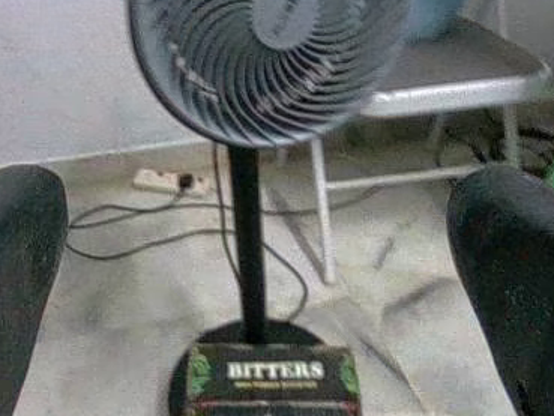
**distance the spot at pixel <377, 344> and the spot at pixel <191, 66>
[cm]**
~68.9 centimetres

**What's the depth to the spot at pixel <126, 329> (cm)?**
~108.0 centimetres

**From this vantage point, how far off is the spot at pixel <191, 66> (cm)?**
~52.8 centimetres

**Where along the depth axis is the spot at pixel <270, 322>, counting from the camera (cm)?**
~106.2 centimetres

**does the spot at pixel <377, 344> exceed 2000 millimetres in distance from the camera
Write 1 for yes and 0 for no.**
0

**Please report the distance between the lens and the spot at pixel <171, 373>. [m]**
~1.015 metres

